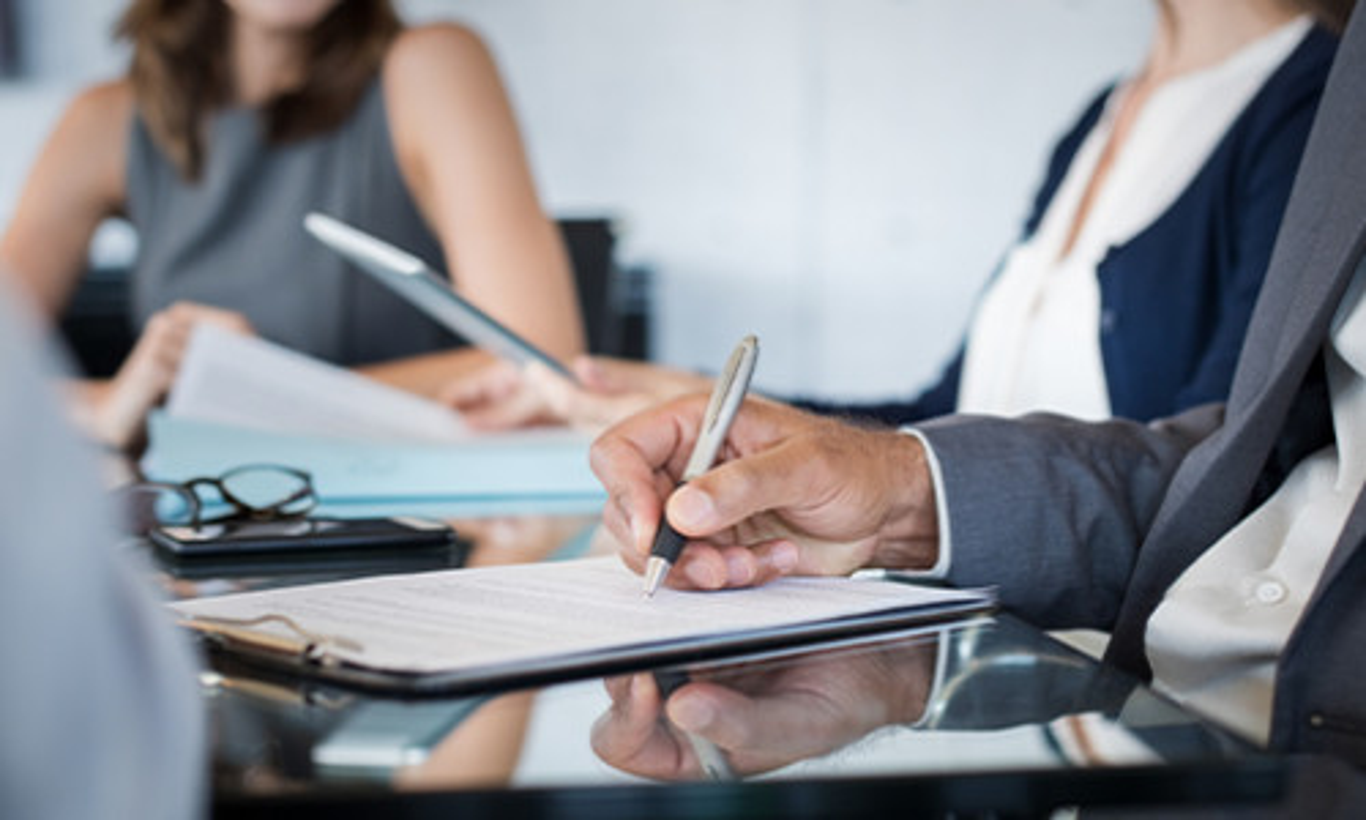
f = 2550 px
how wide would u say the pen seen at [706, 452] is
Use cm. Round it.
1 centimetre
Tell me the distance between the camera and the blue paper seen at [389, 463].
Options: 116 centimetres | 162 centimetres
162 centimetres
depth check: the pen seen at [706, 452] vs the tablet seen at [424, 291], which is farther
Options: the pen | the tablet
the tablet
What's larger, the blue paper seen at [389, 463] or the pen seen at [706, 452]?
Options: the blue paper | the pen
the blue paper
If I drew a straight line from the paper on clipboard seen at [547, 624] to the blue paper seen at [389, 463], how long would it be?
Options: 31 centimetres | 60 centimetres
60 centimetres
